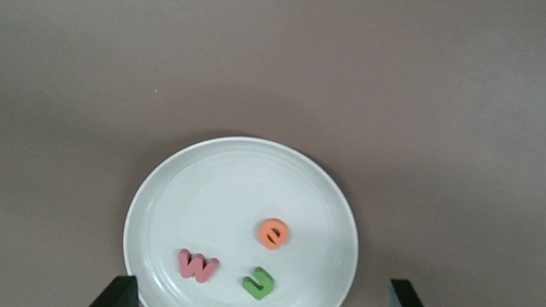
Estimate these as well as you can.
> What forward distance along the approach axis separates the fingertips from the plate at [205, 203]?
About 21 cm.
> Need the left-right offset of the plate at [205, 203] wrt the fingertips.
Left: 7 cm.
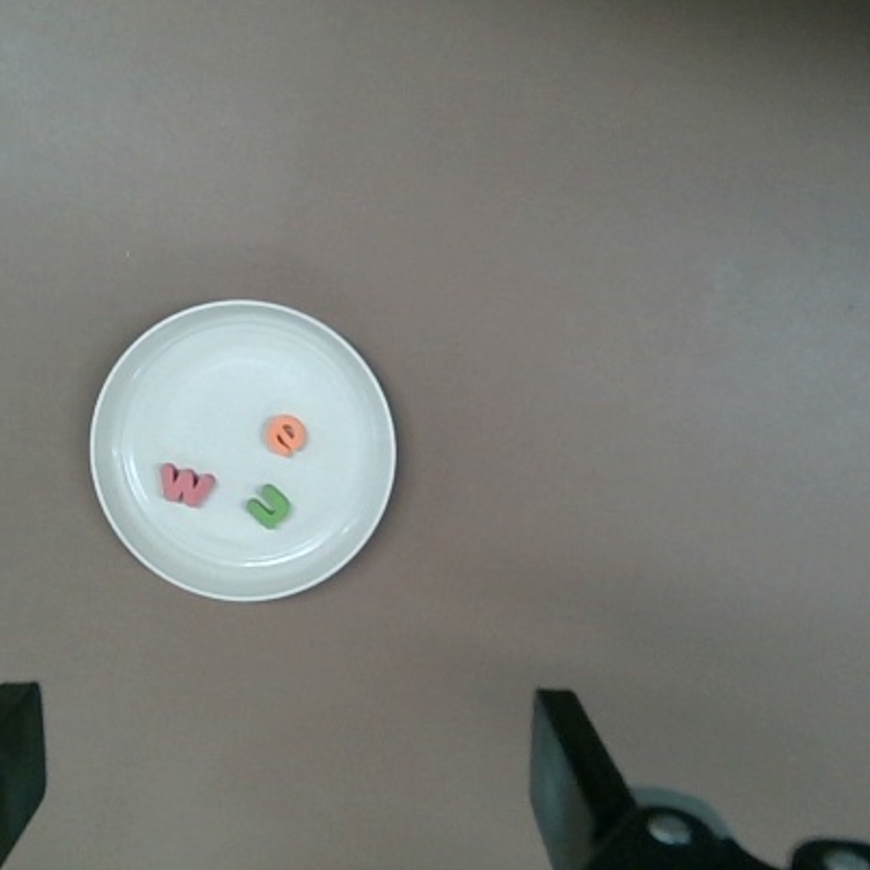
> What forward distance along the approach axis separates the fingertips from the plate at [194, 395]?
About 40 cm.
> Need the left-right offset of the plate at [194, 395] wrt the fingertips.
Left: 9 cm.
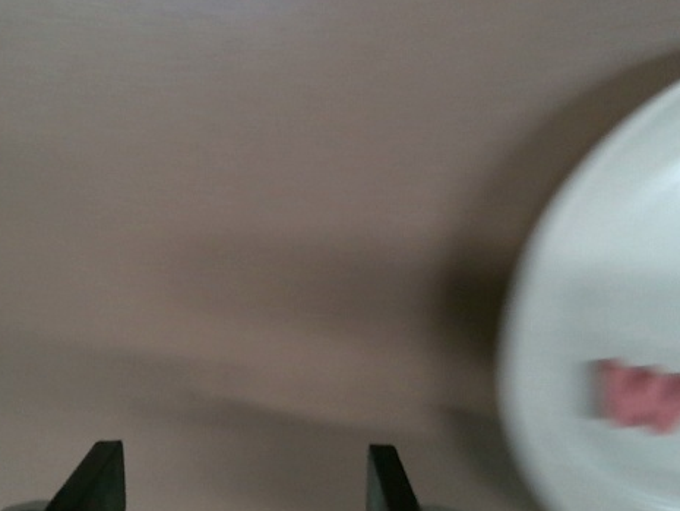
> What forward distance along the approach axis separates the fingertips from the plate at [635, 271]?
About 4 cm.
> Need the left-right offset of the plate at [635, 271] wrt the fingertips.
Right: 13 cm.
